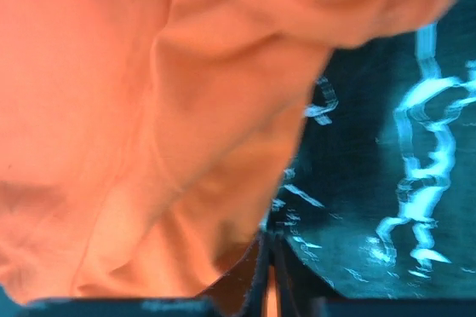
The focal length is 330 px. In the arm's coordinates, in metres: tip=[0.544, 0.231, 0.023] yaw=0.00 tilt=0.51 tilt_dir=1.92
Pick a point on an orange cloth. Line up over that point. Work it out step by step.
Orange cloth: at (205, 104)
Spot straight below the gripper: (274, 232)
Gap right in the picture ~ -0.026 m
Gap up in the picture ~ 0.059 m
Picture right, in the arm's axes = (cos(yaw), sin(yaw)) = (cos(0.00), sin(0.00)) = (1.000, 0.000)
Picture up, in the arm's axes = (-sin(yaw), cos(yaw)) = (0.000, 1.000)
Move = gap right * picture right + gap up * picture up = -0.026 * (1.000, 0.000) + 0.059 * (0.000, 1.000) = (-0.026, 0.059) m
Goal = tip + move = (0.544, 0.231) + (-0.026, 0.059) = (0.518, 0.290) m
Length of the move = sqrt((-0.026)**2 + 0.059**2) = 0.064 m
Lined up before the move (within 0.02 m)? 0.064 >= 0.02, so no
